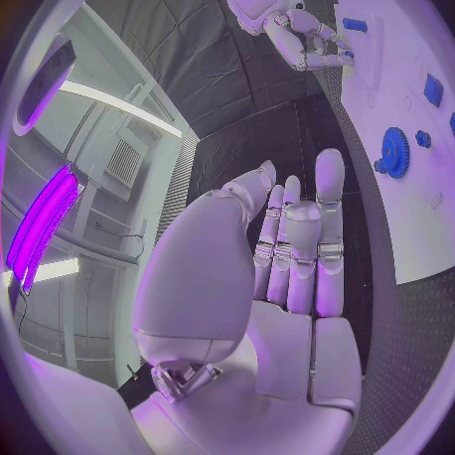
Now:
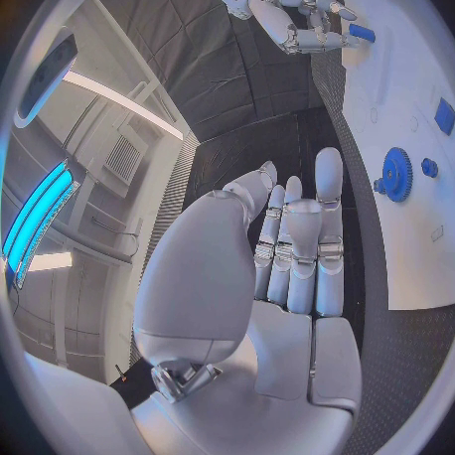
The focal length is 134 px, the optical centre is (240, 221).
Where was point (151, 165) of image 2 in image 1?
[152, 166]
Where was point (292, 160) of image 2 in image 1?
[293, 148]
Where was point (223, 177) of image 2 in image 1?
[224, 171]
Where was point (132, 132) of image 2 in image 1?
[131, 135]
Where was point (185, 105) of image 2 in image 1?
[183, 103]
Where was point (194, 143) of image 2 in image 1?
[194, 140]
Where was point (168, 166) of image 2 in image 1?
[169, 165]
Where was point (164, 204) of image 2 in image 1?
[167, 203]
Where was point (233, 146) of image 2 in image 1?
[234, 139]
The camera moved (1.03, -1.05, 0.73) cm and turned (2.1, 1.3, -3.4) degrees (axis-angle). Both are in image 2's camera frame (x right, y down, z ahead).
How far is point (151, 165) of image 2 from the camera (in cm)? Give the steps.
In image 1: (152, 166)
Lens distortion: too large to triangulate
Estimated depth ≈ 171.7 cm
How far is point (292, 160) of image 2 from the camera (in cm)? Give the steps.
In image 1: (293, 148)
Lens distortion: too large to triangulate
Estimated depth ≈ 80.7 cm
